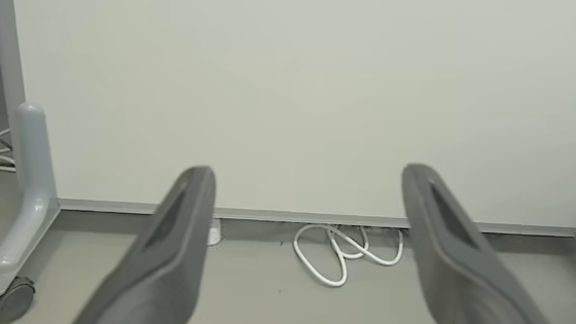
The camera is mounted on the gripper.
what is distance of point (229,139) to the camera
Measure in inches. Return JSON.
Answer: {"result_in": 31.1}
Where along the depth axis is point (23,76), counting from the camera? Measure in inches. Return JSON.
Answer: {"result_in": 29.1}
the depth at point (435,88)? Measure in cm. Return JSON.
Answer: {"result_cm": 74.9}
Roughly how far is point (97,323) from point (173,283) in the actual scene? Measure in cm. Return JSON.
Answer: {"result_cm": 1.5}
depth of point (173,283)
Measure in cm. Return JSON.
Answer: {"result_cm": 8.5}
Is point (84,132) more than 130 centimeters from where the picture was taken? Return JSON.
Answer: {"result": false}
